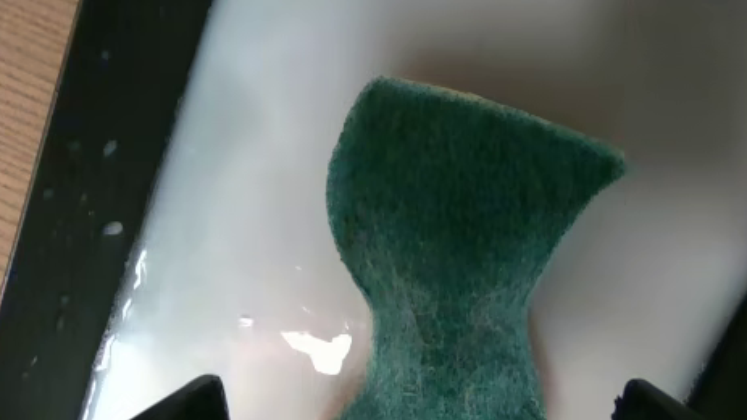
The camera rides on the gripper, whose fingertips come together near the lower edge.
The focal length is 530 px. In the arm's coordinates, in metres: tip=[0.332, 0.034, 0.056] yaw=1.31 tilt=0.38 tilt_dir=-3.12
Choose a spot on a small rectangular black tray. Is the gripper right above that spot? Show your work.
Small rectangular black tray: pixel (76, 172)
Going straight down, the gripper lands at: (432, 347)
Gap right in the picture ~ -0.093 m
Gap up in the picture ~ 0.041 m
Picture right, in the arm's axes = (cos(yaw), sin(yaw)) = (cos(1.31), sin(1.31)) = (0.258, 0.966)
Picture up, in the arm's axes = (-sin(yaw), cos(yaw)) = (-0.966, 0.258)
Move = gap right * picture right + gap up * picture up = -0.093 * (0.258, 0.966) + 0.041 * (-0.966, 0.258) = (-0.064, -0.079) m
New position = tip + move = (0.332, 0.034) + (-0.064, -0.079) = (0.268, -0.045) m
Distance to move = sqrt((-0.064)**2 + (-0.079)**2) = 0.102 m
Lined up (within 0.02 m)? 0.102 >= 0.02, so no
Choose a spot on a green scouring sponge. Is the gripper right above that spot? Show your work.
Green scouring sponge: pixel (460, 252)
Going straight down, the gripper lands at: (432, 347)
Gap right in the picture ~ 0.007 m
Gap up in the picture ~ 0.025 m
Picture right, in the arm's axes = (cos(yaw), sin(yaw)) = (cos(1.31), sin(1.31)) = (0.258, 0.966)
Picture up, in the arm's axes = (-sin(yaw), cos(yaw)) = (-0.966, 0.258)
Move = gap right * picture right + gap up * picture up = 0.007 * (0.258, 0.966) + 0.025 * (-0.966, 0.258) = (-0.022, 0.013) m
New position = tip + move = (0.332, 0.034) + (-0.022, 0.013) = (0.310, 0.047) m
Distance to move = sqrt((-0.022)**2 + 0.013**2) = 0.026 m
Lined up (within 0.02 m)? 0.026 >= 0.02, so no
